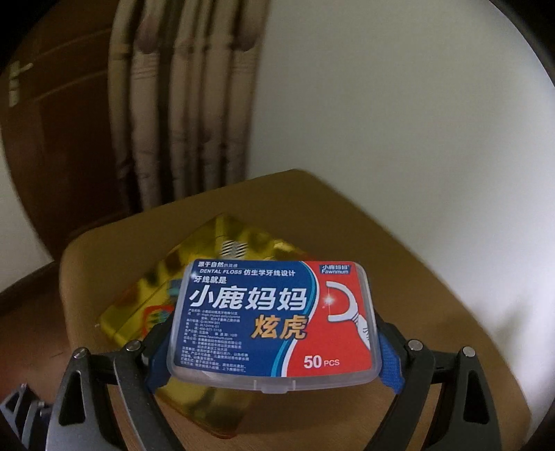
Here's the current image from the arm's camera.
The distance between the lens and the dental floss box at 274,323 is 0.078 metres.
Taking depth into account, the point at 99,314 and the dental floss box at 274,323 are 0.264 metres apart.
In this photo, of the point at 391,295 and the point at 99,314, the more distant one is the point at 391,295.
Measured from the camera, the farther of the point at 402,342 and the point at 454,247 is the point at 454,247.
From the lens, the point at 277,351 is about 0.071 metres away.
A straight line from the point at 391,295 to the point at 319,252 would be 0.140 metres long.
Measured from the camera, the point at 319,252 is 0.341 metres away.
